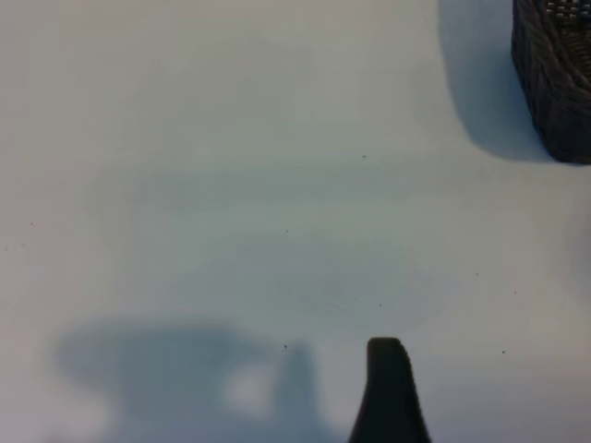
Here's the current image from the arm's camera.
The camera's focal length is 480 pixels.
How much deeper does the spot at column 319, row 21 sit in the image than the spot at column 235, row 335? Round it.
Roughly 12 cm
What's the depth of the spot at column 32, row 302 in this frame? Round it.
Roughly 31 cm
How much distance lies between the spot at column 64, row 44 and the spot at column 235, row 335, point to point? Round it.
Roughly 29 cm
I'd like to know the distance between the spot at column 512, row 416 and the spot at column 244, row 294. Round it.
Roughly 18 cm
